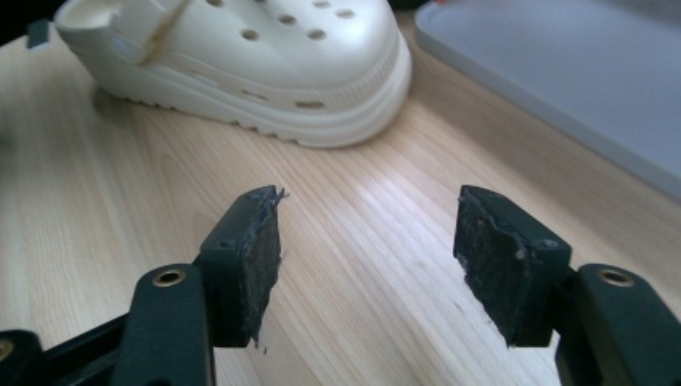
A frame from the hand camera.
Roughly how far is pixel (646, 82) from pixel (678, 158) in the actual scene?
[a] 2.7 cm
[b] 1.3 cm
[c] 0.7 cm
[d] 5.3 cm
d
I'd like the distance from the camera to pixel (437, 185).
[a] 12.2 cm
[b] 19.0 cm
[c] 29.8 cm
b
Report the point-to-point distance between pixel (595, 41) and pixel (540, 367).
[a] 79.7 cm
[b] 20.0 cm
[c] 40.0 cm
b
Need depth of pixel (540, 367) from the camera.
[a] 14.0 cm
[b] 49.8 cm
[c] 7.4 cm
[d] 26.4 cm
a
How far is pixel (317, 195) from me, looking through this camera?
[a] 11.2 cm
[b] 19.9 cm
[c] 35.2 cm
b
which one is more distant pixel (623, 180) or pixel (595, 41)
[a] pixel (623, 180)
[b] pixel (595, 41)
b
